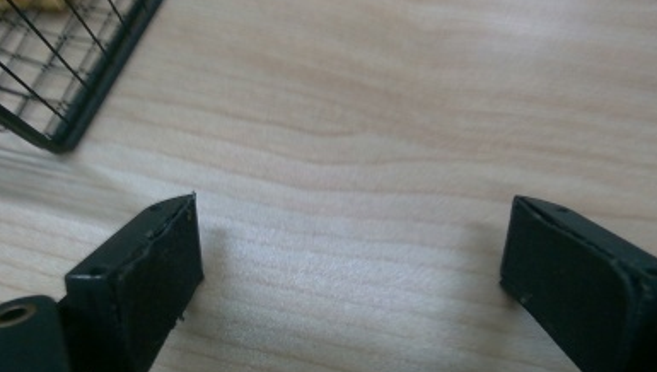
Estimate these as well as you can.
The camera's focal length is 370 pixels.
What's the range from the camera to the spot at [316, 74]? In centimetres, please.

12.9 centimetres.

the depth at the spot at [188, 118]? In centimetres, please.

12.0 centimetres.

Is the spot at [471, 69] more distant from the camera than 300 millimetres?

No.

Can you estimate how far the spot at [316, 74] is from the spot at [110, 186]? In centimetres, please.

7.5 centimetres.

